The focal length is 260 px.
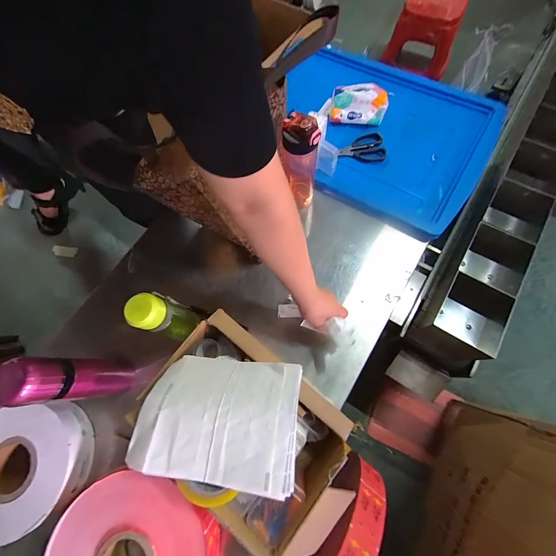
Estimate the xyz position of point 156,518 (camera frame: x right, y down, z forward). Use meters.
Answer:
(-0.195, 0.383, 0.421)

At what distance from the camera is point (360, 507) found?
53.2 cm

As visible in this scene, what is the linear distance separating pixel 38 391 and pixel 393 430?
2.896 ft

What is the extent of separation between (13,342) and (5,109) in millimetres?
1142

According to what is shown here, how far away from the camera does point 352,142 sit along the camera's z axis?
0.704 meters

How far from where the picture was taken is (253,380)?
394mm

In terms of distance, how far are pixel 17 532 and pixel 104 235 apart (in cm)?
103.0

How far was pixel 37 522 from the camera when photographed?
435 mm

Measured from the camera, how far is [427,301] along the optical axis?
67.2cm

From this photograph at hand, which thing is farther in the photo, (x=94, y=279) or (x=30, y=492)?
(x=94, y=279)

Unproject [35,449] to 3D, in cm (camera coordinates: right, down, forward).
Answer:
(-42.6, 30.1, 46.4)

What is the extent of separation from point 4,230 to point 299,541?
158.2 centimetres

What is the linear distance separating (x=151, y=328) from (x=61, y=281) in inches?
39.93

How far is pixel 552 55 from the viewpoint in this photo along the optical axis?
1.013 m

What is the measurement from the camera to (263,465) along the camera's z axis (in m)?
0.340

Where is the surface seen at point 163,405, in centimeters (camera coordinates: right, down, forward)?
(-16.7, 18.5, 38.5)

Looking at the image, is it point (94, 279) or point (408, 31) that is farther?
point (408, 31)

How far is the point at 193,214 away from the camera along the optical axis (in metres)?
0.486

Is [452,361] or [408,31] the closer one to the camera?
[452,361]

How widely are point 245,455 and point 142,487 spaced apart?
231 mm

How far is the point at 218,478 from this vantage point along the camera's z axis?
34.3 cm

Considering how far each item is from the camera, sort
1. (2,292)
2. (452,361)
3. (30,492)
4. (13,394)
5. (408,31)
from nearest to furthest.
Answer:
(13,394) < (30,492) < (452,361) < (2,292) < (408,31)

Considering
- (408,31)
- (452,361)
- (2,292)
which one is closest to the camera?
(452,361)
